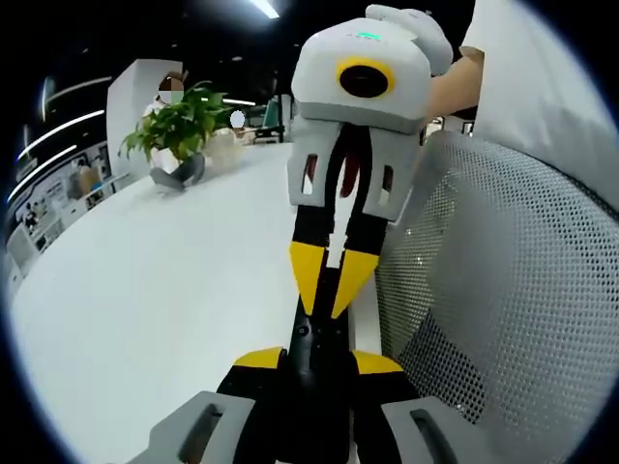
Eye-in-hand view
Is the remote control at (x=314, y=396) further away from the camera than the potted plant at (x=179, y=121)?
No

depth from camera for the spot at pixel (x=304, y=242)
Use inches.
I'd say 5.0 inches.

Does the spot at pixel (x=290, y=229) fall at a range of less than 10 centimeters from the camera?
No

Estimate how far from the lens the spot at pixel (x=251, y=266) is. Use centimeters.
Its depth is about 20.2 centimeters.

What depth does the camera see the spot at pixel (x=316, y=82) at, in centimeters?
Estimated at 8.5 centimeters.

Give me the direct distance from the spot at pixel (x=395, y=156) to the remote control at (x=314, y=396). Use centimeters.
Around 14.7 centimeters.

